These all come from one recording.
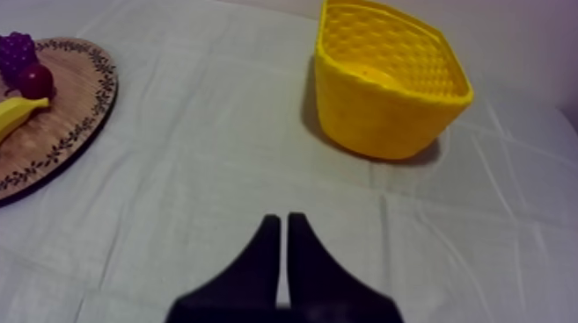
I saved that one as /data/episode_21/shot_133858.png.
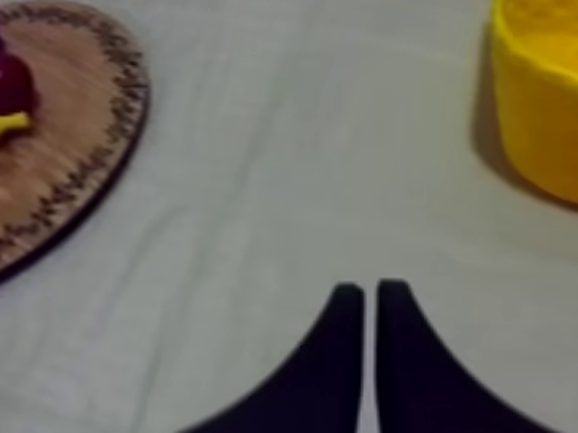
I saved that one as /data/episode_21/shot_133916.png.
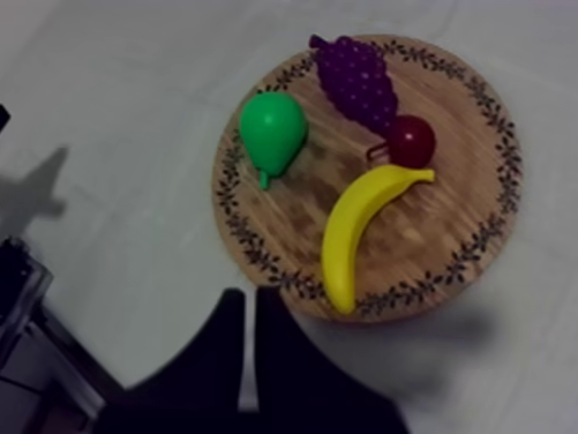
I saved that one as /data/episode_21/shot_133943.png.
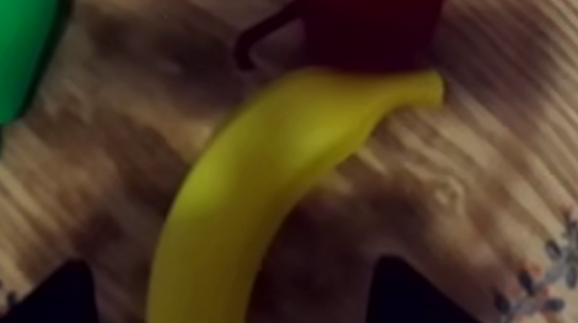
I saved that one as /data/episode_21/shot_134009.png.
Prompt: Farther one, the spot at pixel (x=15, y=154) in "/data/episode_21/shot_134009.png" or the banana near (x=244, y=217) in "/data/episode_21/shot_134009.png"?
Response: the spot at pixel (x=15, y=154) in "/data/episode_21/shot_134009.png"

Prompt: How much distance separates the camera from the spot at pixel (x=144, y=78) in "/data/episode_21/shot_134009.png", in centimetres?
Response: roughly 20.0 cm

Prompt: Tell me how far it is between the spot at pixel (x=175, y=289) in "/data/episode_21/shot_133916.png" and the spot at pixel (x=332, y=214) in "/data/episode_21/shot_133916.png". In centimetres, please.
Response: roughly 10.2 cm

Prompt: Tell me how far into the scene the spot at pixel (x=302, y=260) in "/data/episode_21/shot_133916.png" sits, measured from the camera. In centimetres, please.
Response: roughly 34.4 cm

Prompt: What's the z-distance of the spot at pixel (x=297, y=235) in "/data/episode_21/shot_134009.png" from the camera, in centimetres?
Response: roughly 19.5 cm

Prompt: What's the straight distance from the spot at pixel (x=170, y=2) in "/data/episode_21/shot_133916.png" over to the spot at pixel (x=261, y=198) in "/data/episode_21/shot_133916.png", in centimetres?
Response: roughly 23.7 cm

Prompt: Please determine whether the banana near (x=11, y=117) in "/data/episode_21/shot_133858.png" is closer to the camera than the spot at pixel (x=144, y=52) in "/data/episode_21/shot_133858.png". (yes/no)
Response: yes

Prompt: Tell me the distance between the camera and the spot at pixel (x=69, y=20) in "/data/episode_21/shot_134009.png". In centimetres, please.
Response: roughly 20.3 cm

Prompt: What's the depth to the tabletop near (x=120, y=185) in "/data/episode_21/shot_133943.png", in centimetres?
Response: roughly 49.9 cm

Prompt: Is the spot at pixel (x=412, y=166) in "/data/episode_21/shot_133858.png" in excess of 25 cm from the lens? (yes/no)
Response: yes

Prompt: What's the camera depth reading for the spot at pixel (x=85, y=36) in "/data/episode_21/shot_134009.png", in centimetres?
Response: roughly 20.2 cm

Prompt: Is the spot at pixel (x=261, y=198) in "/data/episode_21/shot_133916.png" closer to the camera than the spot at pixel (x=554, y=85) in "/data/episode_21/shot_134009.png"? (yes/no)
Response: no

